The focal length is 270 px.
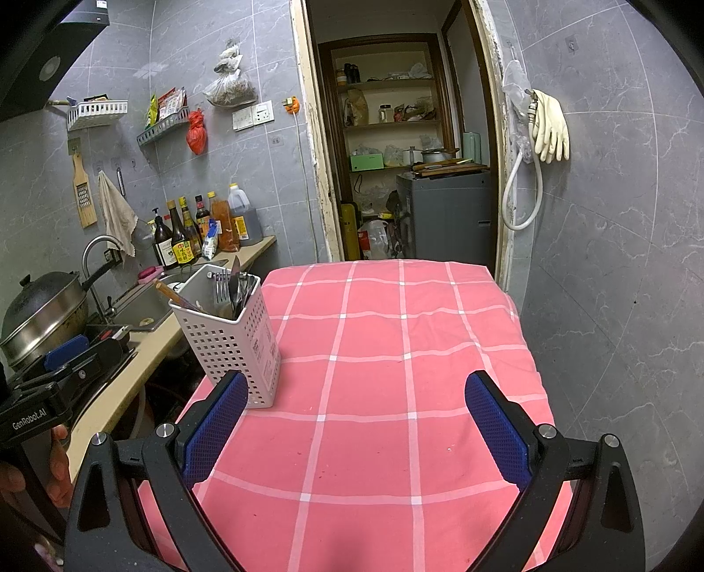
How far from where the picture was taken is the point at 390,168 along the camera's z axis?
2.05 m

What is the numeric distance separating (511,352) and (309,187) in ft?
2.88

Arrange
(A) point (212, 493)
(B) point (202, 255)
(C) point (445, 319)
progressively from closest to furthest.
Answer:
(A) point (212, 493) < (C) point (445, 319) < (B) point (202, 255)

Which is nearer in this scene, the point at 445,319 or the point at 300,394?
the point at 300,394

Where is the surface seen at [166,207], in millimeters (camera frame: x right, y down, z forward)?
(-888, -421, 1007)

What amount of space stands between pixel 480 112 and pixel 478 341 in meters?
1.56

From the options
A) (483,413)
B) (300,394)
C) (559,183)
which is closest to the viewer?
(483,413)

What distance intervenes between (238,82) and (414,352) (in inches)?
40.39

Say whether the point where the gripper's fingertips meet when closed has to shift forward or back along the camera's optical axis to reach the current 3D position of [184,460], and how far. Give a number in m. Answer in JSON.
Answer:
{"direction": "back", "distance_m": 0.073}

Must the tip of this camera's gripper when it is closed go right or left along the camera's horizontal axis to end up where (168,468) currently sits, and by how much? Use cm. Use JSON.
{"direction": "left", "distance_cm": 5.1}

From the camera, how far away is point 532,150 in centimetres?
64.1

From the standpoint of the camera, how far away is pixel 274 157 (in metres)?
0.90

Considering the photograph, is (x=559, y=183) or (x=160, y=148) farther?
(x=160, y=148)

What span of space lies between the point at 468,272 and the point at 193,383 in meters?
0.93

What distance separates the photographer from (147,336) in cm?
49.2

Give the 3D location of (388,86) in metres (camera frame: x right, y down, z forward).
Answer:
(0.291, -1.736, 1.728)

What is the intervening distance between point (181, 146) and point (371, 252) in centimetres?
144.9

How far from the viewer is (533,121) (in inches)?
22.77

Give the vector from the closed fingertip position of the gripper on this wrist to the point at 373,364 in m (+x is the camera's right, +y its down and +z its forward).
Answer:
(0.026, 0.059, 0.239)

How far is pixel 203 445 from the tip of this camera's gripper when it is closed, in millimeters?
80

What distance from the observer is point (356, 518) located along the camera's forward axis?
0.19 metres

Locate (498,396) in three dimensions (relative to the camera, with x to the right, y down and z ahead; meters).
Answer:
(0.054, 0.037, 0.085)

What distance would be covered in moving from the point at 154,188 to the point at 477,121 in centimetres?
184.0

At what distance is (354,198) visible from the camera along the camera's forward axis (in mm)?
2211

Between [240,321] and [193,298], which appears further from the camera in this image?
[193,298]

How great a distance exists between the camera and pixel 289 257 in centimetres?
109.3

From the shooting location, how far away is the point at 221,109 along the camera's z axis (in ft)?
2.59
